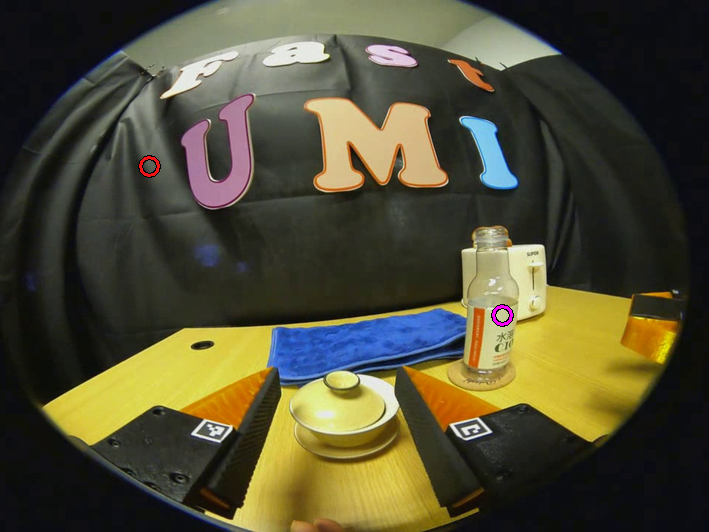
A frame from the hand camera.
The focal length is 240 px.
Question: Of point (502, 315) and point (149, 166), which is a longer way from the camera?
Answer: Point (149, 166)

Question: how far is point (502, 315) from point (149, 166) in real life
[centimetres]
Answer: About 85.5 centimetres

